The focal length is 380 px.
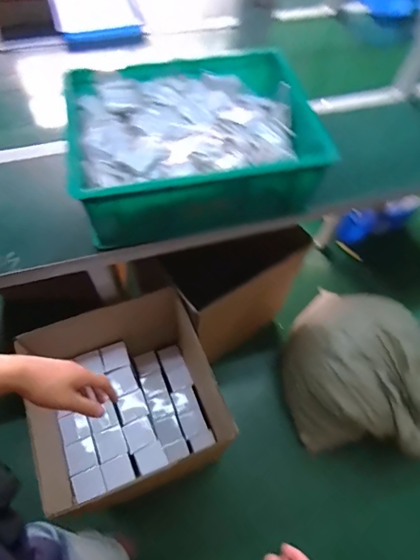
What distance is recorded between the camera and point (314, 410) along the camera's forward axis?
1.30m

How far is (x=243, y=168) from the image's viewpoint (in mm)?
702

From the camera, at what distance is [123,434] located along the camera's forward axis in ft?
3.29

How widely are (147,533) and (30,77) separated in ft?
4.96

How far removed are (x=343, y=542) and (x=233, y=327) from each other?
0.73m

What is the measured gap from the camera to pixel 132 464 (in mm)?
988

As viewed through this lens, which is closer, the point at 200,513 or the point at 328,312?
the point at 200,513

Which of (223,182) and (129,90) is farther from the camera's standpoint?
(129,90)

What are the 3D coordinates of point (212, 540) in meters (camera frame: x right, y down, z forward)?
(0.009, 0.846, 1.236)

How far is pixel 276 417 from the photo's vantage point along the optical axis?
53.60 inches

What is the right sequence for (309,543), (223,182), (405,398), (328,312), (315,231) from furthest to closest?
(315,231), (328,312), (309,543), (405,398), (223,182)

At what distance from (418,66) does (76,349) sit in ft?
4.01

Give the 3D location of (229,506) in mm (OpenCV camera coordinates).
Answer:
(64, 759, 1277)

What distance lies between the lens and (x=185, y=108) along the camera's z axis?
83.3 centimetres

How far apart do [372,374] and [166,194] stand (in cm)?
81.9

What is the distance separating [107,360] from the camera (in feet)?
3.58

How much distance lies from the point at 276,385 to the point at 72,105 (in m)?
1.09

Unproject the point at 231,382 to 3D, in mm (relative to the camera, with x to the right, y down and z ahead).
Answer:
(78, 380, 1408)

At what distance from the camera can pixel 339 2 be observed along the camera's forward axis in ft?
4.31

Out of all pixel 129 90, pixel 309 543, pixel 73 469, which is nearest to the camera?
pixel 129 90

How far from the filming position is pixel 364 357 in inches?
43.48

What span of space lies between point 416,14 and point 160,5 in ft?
2.89
